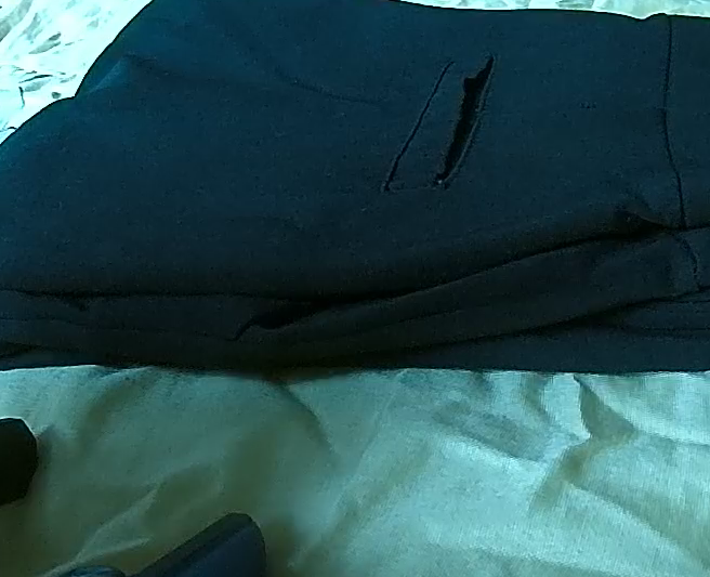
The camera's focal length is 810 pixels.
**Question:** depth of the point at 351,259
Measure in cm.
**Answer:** It's roughly 18.1 cm from the lens.

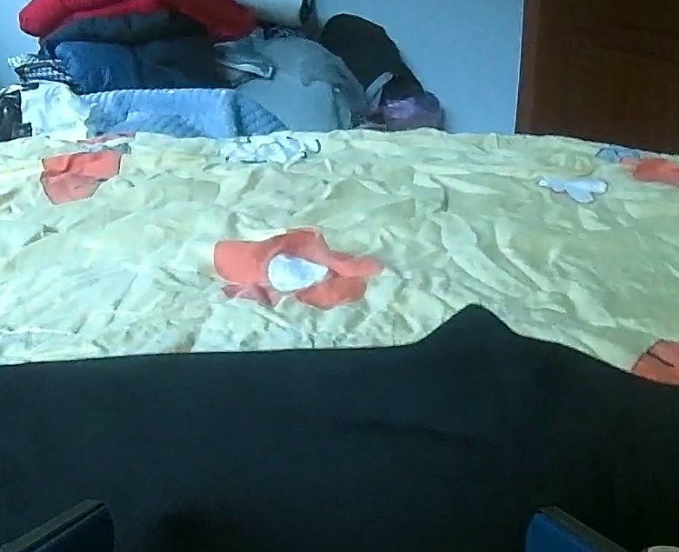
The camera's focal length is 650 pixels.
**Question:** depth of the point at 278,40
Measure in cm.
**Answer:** It's roughly 196.6 cm from the lens.

